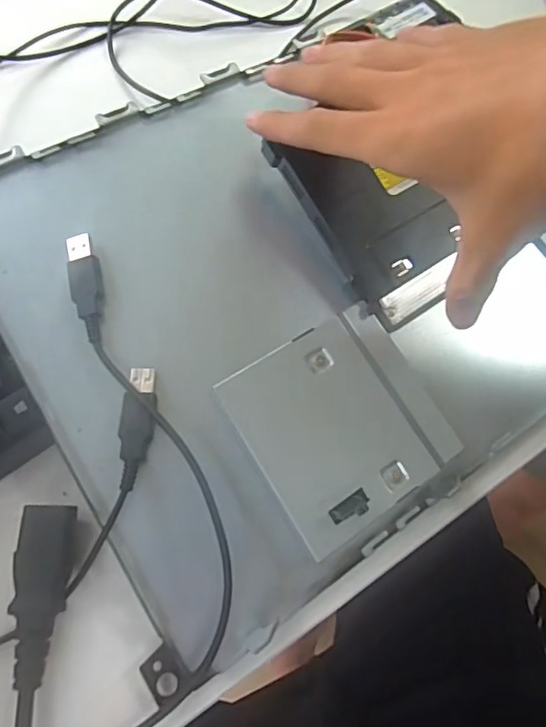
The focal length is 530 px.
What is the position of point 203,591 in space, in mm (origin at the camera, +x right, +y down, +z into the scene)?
(-32, 102, 252)

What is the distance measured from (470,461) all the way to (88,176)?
0.844 feet

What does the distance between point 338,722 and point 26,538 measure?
0.32m

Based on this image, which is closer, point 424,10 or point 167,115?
point 167,115

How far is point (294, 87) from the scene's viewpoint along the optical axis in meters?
0.26

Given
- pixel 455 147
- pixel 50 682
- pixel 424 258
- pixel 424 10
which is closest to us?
pixel 455 147

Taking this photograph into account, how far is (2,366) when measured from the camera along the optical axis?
0.845 ft

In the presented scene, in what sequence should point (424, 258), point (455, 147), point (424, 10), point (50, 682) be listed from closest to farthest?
point (455, 147), point (50, 682), point (424, 258), point (424, 10)

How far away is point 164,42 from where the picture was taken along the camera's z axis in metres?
0.38

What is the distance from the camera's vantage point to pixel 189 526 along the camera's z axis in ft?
0.85

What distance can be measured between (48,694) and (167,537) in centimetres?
7.6

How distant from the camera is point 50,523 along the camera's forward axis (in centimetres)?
24.3

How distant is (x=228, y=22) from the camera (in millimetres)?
391

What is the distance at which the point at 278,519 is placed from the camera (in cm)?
26.5

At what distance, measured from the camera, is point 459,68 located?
198mm

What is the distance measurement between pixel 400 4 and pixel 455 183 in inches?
11.13

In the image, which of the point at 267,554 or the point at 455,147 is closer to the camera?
the point at 455,147

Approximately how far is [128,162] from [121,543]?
0.20 m

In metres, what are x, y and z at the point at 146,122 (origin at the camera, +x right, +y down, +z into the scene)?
(-0.075, -0.143, 0.300)

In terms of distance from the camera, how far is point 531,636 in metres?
0.51

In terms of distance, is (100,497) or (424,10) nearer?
(100,497)

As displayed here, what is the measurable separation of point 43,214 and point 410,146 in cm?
19.2

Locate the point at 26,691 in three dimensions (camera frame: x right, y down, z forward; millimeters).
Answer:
(-99, 131, 226)
